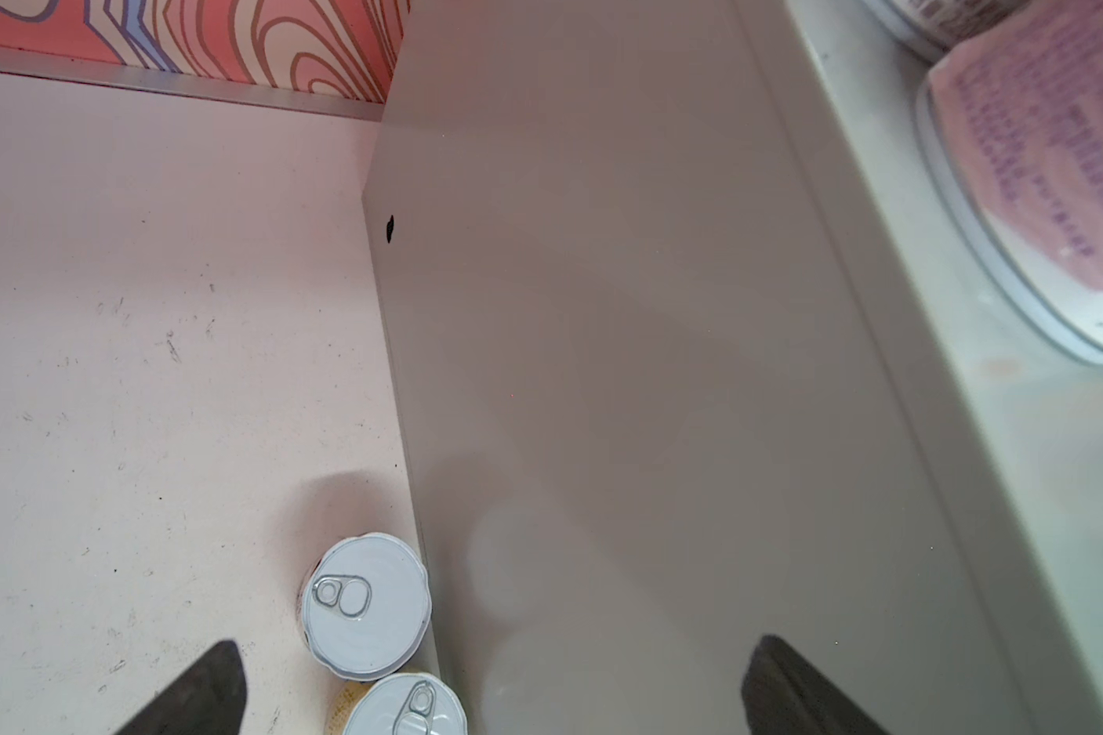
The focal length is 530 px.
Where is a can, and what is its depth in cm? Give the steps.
Location: (365, 592)
Edges: (315, 567), (419, 644)
Size in the image = √((419 - 315)² + (644 - 567)²) = 129 px
Physical size ≈ 7.4 cm
Distance = focal length · physical size / size in the image = 530 · 7.4 / 129 = 30.4 cm
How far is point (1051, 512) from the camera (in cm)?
8.8
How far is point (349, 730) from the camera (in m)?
0.286
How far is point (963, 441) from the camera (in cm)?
8.9
